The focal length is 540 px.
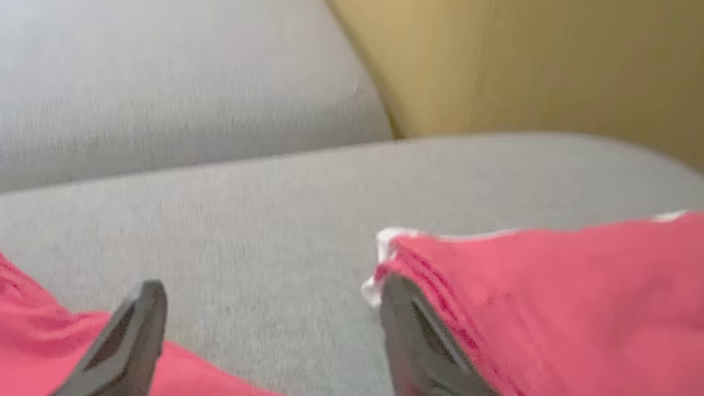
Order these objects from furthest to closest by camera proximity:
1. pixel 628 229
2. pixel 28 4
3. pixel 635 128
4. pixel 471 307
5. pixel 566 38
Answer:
1. pixel 28 4
2. pixel 635 128
3. pixel 566 38
4. pixel 628 229
5. pixel 471 307

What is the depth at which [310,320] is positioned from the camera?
20.8 cm

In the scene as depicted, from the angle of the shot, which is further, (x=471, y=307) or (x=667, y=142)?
(x=667, y=142)

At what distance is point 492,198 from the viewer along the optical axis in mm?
294

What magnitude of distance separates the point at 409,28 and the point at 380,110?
0.086 m

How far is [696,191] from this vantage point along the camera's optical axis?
32.2cm

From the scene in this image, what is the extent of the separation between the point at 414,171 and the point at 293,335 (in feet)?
0.492

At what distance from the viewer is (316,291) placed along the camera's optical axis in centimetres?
22.1

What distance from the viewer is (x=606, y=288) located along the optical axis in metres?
0.176

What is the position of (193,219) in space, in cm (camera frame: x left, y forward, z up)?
(8.2, 27.0, -1.1)

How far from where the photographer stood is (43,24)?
23.68 inches

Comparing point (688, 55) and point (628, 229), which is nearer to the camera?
point (628, 229)

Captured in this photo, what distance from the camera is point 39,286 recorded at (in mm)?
201

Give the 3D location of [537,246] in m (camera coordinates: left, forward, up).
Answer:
(-0.065, 0.202, -0.018)

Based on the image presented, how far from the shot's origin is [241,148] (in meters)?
0.457

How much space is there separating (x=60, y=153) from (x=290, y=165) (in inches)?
9.07

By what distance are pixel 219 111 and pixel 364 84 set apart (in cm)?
14.7

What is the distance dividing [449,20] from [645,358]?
37.7 centimetres

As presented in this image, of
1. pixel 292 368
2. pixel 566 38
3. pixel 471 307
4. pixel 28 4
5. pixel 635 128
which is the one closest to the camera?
pixel 471 307

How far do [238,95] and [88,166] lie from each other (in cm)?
14.3

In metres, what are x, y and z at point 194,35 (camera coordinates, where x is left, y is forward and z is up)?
(0.164, 0.559, 0.169)

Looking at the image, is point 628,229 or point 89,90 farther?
point 89,90

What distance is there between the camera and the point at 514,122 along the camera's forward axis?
1.584 ft
